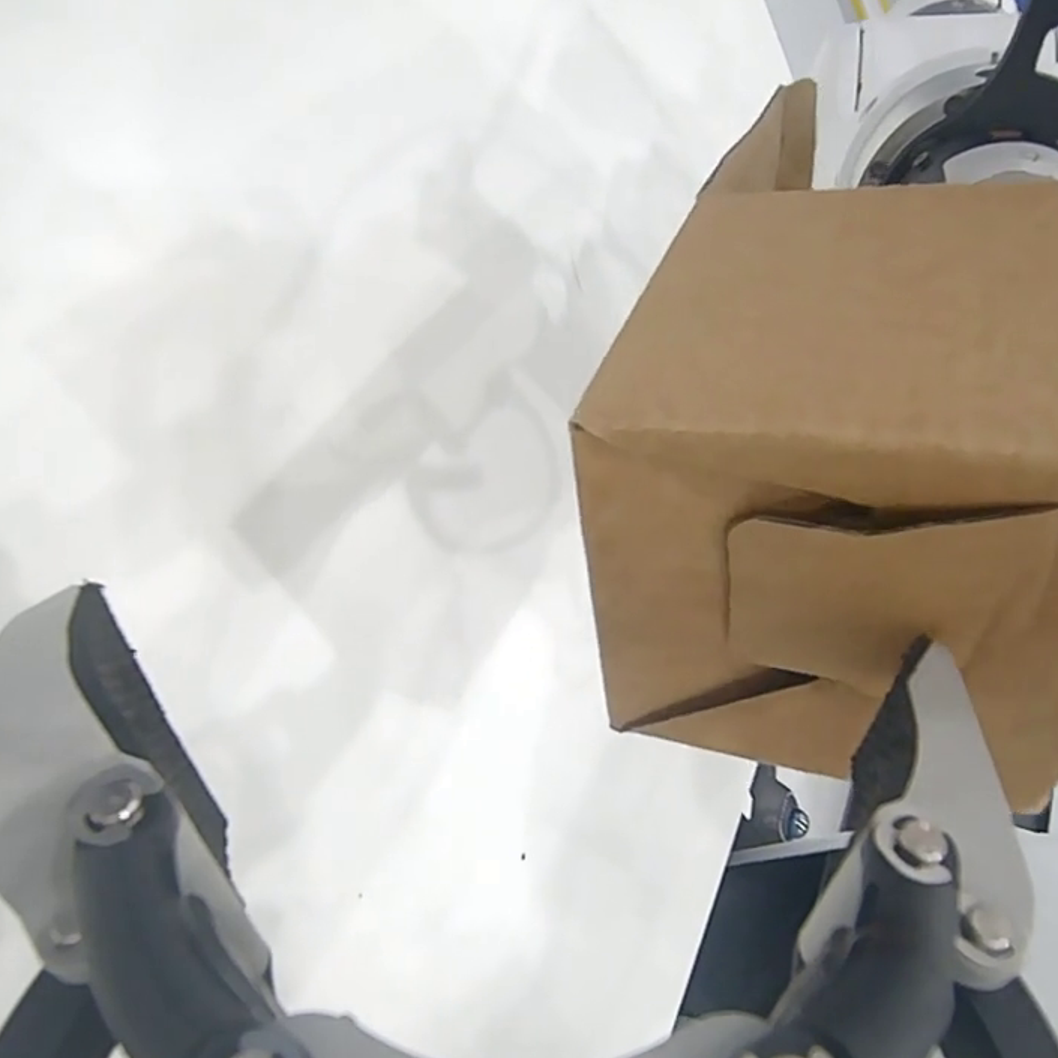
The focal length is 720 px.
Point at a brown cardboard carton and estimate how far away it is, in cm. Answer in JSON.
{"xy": [862, 422], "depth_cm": 8.8}
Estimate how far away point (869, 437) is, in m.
0.086
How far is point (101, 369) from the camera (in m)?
0.191
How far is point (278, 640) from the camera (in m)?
0.227
